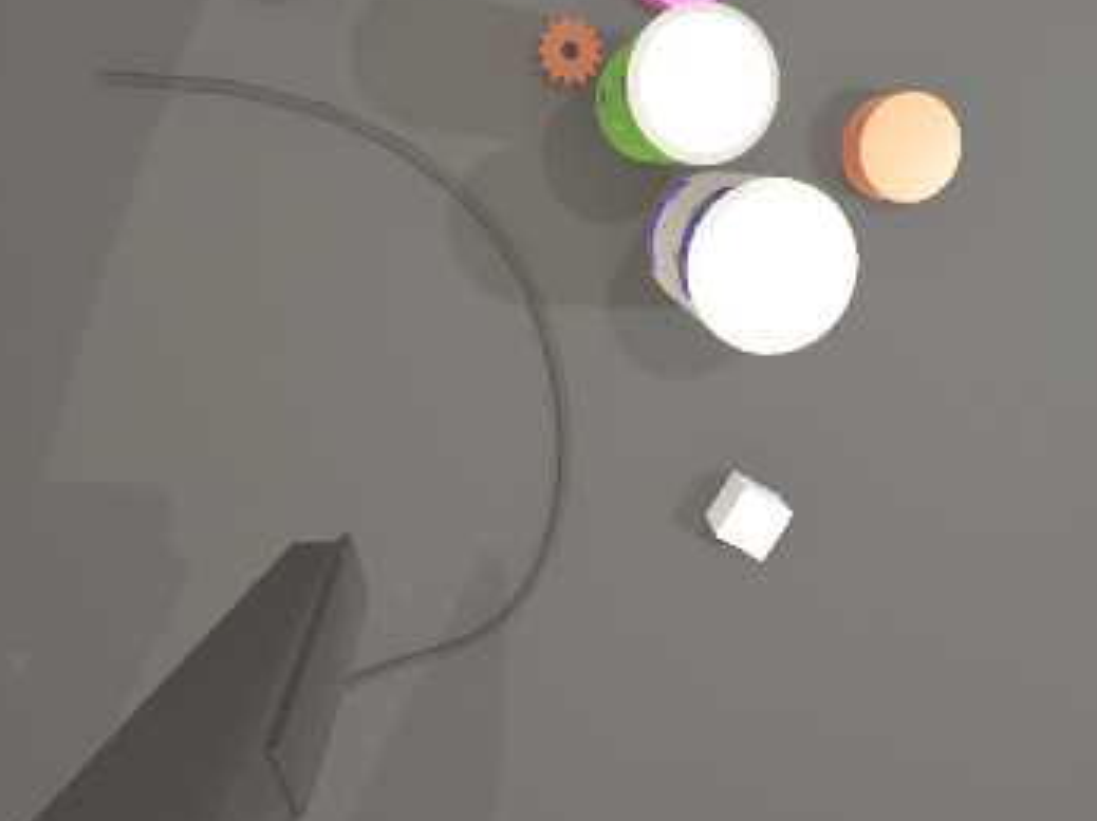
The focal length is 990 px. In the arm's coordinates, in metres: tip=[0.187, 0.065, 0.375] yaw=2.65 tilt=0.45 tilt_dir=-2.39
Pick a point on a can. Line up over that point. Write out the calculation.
Can: pixel (752, 258)
Going straight down, the gripper lands at: (566, 254)
Gap right in the picture ≈ 0.062 m
Gap up in the picture ≈ 0.009 m
Picture right, in the arm's axes = (cos(yaw), sin(yaw)) = (cos(2.65), sin(2.65)) = (-0.882, 0.472)
Picture up, in the arm's axes = (-sin(yaw), cos(yaw)) = (-0.472, -0.882)
Move = gap right × picture right + gap up × picture up = 0.062 × (-0.882, 0.472) + 0.009 × (-0.472, -0.882) = (-0.059, 0.021) m
Target = tip + move = (0.187, 0.065) + (-0.059, 0.021) = (0.128, 0.086) m
Length of the move = √((-0.059)² + 0.021²) = 0.063 m
Lined up already (within 0.02 m)? 0.063 ≥ 0.02, so no
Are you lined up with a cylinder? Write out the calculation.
Cylinder: pixel (902, 147)
Going straight down, the gripper lands at: (566, 254)
Gap right in the picture ≈ 0.154 m
Gap up in the picture ≈ 0.051 m
Picture right, in the arm's axes = (cos(yaw), sin(yaw)) = (cos(2.65), sin(2.65)) = (-0.882, 0.472)
Picture up, in the arm's axes = (-sin(yaw), cos(yaw)) = (-0.472, -0.882)
Move = gap right × picture right + gap up × picture up = 0.154 × (-0.882, 0.472) + 0.051 × (-0.472, -0.882) = (-0.160, 0.028) m
Target = tip + move = (0.187, 0.065) + (-0.160, 0.028) = (0.027, 0.093) m
Length of the move = √((-0.160)² + 0.028²) = 0.162 m
Lined up (within 0.02 m)? 0.162 ≥ 0.02, so no
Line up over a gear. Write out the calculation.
Gear: pixel (578, 45)
Going straight down, the gripper lands at: (566, 254)
Gap right in the picture ≈ 0.005 m
Gap up in the picture ≈ 0.091 m
Picture right, in the arm's axes = (cos(yaw), sin(yaw)) = (cos(2.65), sin(2.65)) = (-0.882, 0.472)
Picture up, in the arm's axes = (-sin(yaw), cos(yaw)) = (-0.472, -0.882)
Move = gap right × picture right + gap up × picture up = 0.005 × (-0.882, 0.472) + 0.091 × (-0.472, -0.882) = (-0.047, -0.078) m
Target = tip + move = (0.187, 0.065) + (-0.047, -0.078) = (0.140, -0.013) m
Length of the move = √((-0.047)² + (-0.078)²) = 0.091 m
Lined up already (within 0.02 m)? 0.091 ≥ 0.02, so no
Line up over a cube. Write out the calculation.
Cube: pixel (749, 515)
Going straight down, the gripper lands at: (566, 254)
Gap right in the picture ≈ 0.087 m
Gap up in the picture ≈ -0.127 m
Picture right, in the arm's axes = (cos(yaw), sin(yaw)) = (cos(2.65), sin(2.65)) = (-0.882, 0.472)
Picture up, in the arm's axes = (-sin(yaw), cos(yaw)) = (-0.472, -0.882)
Move = gap right × picture right + gap up × picture up = 0.087 × (-0.882, 0.472) + (-0.127) × (-0.472, -0.882) = (-0.017, 0.153) m
Target = tip + move = (0.187, 0.065) + (-0.017, 0.153) = (0.170, 0.218) m
Length of the move = √((-0.017)² + 0.153²) = 0.154 m
Lined up already (within 0.02 m)? 0.154 ≥ 0.02, so no
